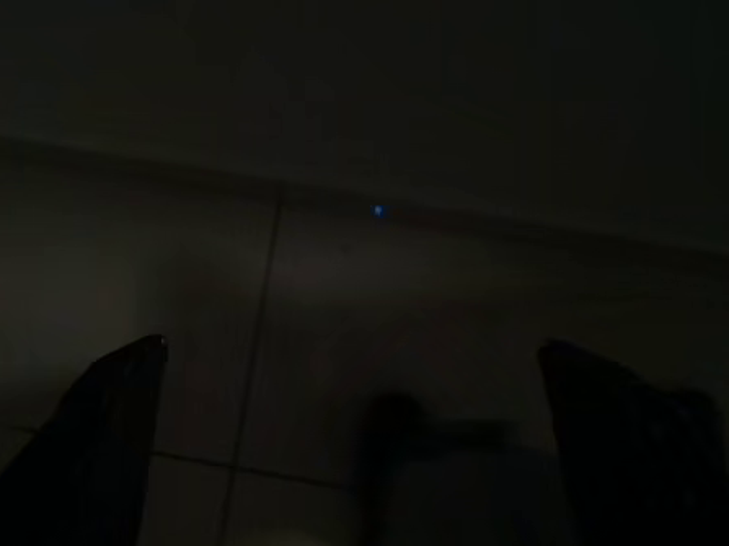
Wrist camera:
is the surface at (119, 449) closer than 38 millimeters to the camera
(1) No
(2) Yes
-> (1) No
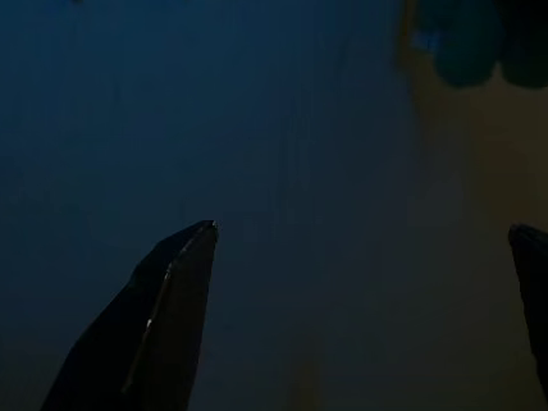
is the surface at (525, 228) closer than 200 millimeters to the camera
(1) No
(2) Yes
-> (2) Yes
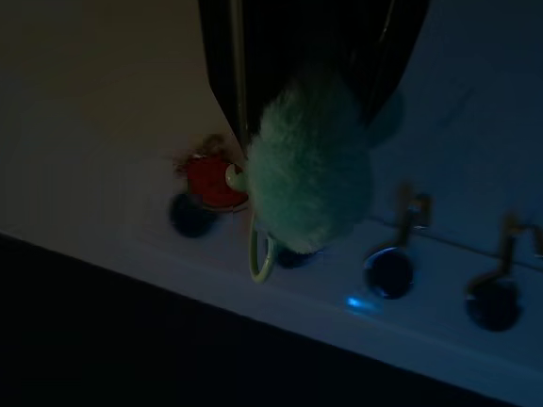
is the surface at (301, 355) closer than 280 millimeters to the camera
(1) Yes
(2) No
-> (1) Yes
